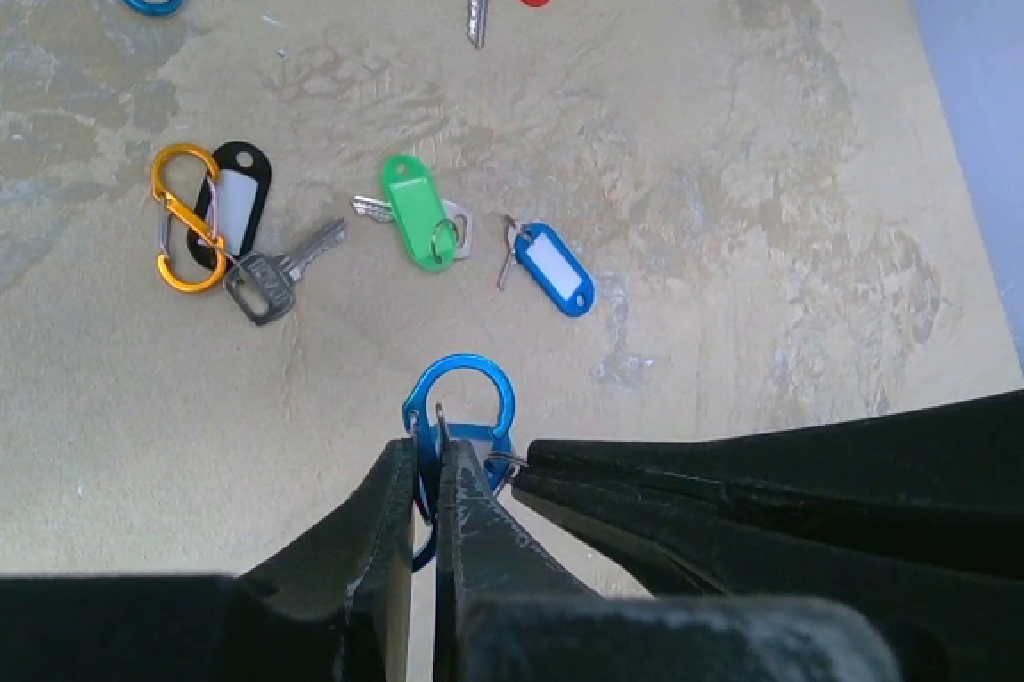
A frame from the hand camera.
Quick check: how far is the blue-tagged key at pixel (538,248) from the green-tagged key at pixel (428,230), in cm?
around 5.4 centimetres
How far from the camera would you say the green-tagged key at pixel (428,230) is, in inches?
around 11.0 inches
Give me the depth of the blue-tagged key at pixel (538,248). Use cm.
around 30.6 centimetres
